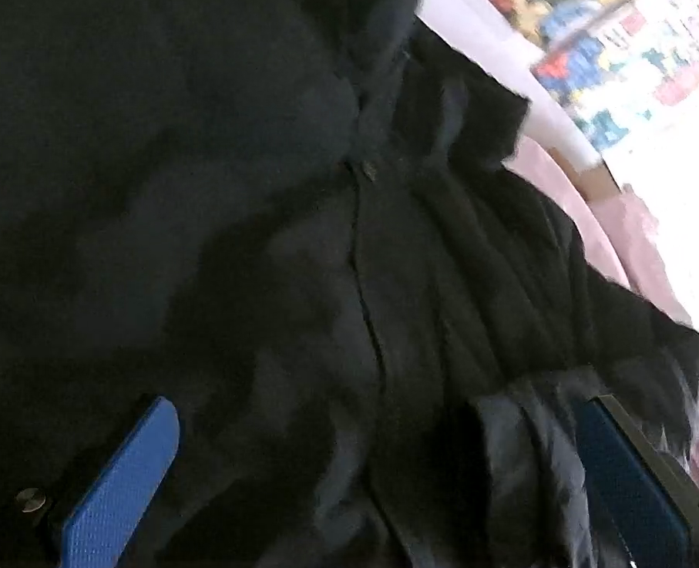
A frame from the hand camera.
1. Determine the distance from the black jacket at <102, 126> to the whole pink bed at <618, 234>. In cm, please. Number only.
64.5
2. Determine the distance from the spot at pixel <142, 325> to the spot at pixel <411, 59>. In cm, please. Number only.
25.7
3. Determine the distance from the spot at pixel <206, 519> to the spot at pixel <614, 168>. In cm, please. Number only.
78.9
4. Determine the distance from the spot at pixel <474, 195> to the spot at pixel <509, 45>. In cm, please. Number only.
23.6
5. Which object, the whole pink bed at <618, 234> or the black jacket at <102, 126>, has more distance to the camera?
whole pink bed
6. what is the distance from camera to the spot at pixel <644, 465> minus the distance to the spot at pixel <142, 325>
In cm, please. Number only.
-8.6
